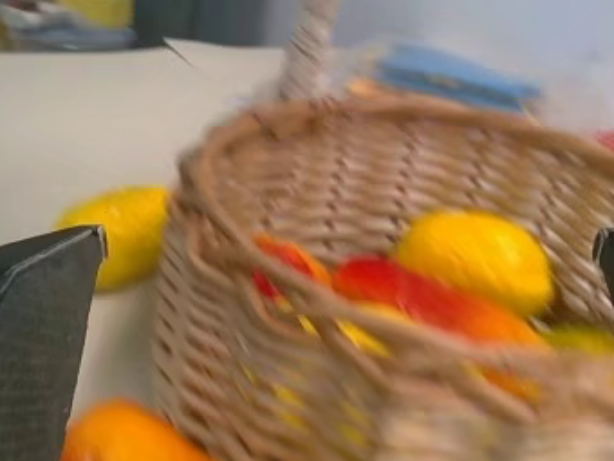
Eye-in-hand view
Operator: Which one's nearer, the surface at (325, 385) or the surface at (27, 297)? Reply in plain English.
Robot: Looks like the surface at (27, 297).
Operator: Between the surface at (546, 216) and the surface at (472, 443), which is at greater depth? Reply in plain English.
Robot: I'd go with the surface at (546, 216).
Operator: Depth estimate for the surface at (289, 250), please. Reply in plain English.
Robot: Around 11.4 in.
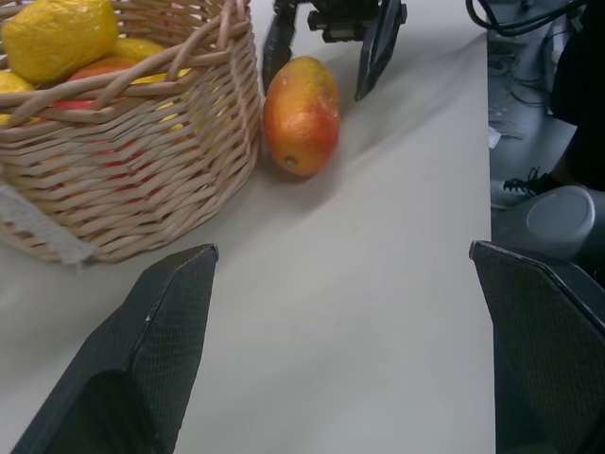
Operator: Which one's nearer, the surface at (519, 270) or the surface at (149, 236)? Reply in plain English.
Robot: Looks like the surface at (519, 270).
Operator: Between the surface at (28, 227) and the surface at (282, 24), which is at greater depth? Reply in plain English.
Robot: I'd go with the surface at (282, 24).
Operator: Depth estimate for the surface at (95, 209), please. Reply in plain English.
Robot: Around 7.3 in.
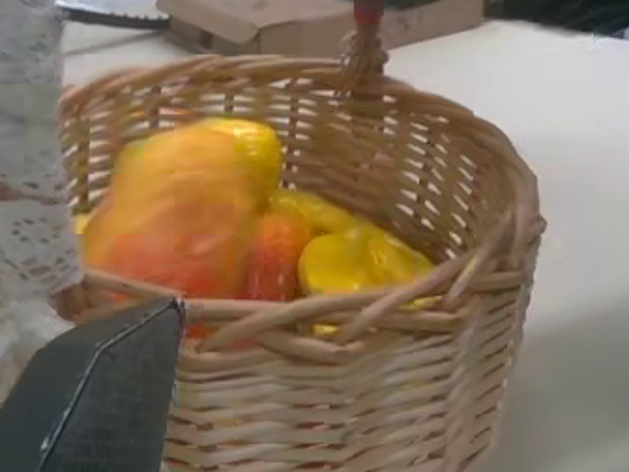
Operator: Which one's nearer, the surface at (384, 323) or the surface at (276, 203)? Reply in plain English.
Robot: Looks like the surface at (384, 323).
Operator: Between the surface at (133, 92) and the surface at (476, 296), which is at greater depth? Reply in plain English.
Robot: I'd go with the surface at (133, 92).
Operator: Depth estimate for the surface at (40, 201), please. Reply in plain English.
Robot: Around 6.3 in.
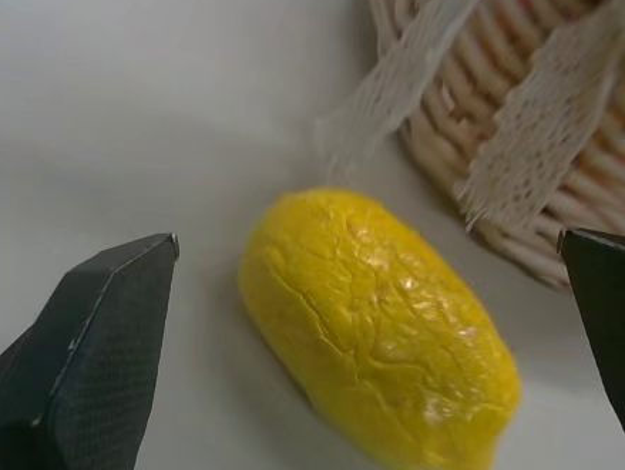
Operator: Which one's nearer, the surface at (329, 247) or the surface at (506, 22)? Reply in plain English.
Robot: Looks like the surface at (329, 247).
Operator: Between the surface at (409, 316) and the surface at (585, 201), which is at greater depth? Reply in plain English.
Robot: I'd go with the surface at (585, 201).
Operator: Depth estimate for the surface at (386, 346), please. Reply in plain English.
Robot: Around 4.9 in.
